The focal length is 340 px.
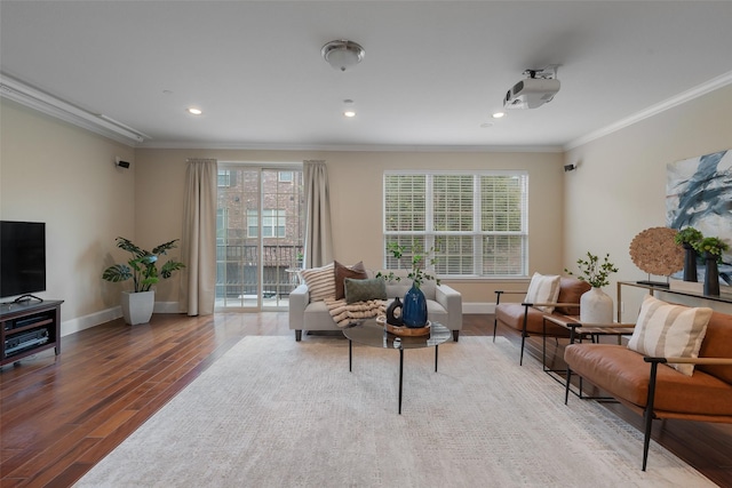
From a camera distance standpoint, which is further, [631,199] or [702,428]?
[631,199]

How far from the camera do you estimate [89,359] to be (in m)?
3.37

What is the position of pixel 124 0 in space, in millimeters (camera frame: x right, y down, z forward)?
(-1467, -1477, 2053)

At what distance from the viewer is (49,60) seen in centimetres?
278

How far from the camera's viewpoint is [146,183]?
5.40 m

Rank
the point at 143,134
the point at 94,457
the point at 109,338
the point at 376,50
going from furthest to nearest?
the point at 143,134 > the point at 109,338 > the point at 376,50 > the point at 94,457

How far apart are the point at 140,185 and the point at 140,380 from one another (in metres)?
3.67

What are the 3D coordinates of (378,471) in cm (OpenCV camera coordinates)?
(6, 120, 178)

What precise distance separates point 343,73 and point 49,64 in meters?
2.48

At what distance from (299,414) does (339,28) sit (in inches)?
106

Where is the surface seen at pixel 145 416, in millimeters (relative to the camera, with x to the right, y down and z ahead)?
(-1508, 1183, 2318)

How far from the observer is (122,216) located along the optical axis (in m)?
5.16

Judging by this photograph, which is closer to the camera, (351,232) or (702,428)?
(702,428)

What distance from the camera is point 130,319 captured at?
4.66m

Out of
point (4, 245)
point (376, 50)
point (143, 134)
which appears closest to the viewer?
point (376, 50)

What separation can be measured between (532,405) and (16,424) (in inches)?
139

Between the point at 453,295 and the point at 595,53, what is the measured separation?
8.48 feet

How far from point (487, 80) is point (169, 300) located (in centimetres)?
544

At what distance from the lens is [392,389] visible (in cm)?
271

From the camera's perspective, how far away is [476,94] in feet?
11.3

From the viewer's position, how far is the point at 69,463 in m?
1.85

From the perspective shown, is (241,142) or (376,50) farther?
(241,142)

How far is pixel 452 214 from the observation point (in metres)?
5.62
